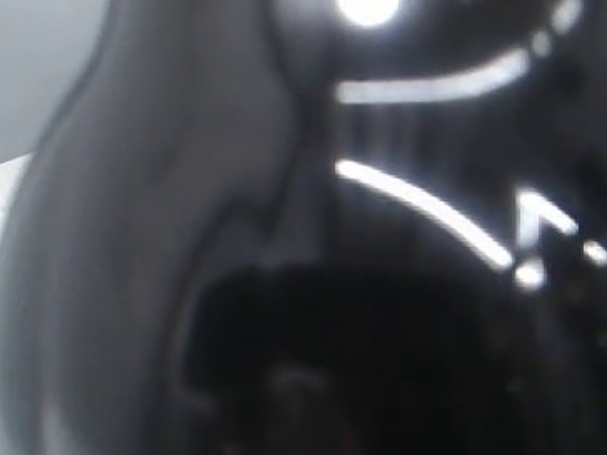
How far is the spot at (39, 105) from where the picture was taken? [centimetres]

118.4 centimetres.

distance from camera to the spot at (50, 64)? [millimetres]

1197 millimetres.

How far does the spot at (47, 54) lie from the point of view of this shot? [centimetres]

118.6 centimetres.

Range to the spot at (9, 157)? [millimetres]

1147 millimetres.

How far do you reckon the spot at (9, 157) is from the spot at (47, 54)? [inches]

6.2 inches.

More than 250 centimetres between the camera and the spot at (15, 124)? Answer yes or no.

No.

